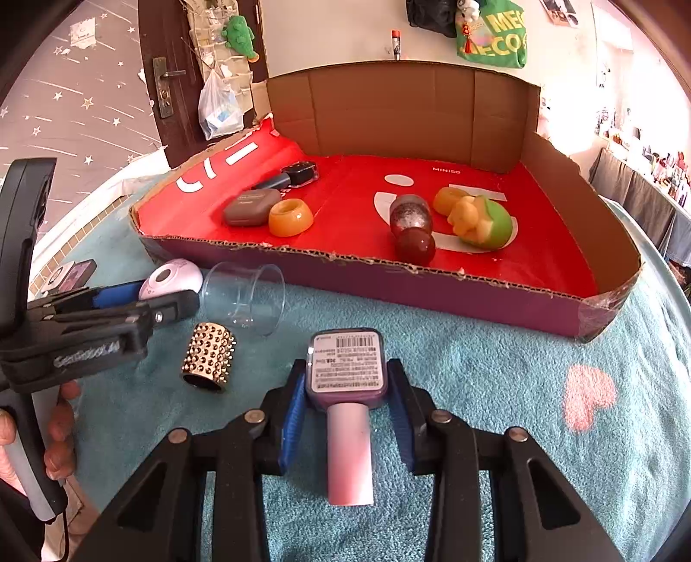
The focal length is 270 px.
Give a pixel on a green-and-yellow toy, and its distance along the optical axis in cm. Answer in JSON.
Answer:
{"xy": [484, 221], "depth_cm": 15.4}

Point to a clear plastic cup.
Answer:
(244, 298)

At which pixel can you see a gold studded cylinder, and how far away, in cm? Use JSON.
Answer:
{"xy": [208, 357], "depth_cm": 11.4}

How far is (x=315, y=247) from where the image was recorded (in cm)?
19.0

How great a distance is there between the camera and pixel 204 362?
0.114m

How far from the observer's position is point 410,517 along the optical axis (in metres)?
0.078

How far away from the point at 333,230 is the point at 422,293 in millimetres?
101

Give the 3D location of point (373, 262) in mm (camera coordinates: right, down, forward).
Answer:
(12, -17, 115)

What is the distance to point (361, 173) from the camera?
11.09 inches

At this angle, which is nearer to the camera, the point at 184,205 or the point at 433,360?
the point at 433,360

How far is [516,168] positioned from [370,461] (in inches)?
13.82

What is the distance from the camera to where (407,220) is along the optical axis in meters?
0.167

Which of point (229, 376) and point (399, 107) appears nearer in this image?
point (229, 376)

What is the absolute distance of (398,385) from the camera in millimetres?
98

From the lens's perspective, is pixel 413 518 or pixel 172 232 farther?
pixel 172 232

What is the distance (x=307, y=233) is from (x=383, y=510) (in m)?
0.188

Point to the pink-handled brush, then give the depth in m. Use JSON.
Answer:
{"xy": [348, 368], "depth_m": 0.109}

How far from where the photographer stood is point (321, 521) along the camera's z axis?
0.080 metres

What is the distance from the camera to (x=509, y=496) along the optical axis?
47mm

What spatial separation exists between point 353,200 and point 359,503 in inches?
9.10

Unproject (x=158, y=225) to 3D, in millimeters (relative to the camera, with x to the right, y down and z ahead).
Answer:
(-177, -71, 197)
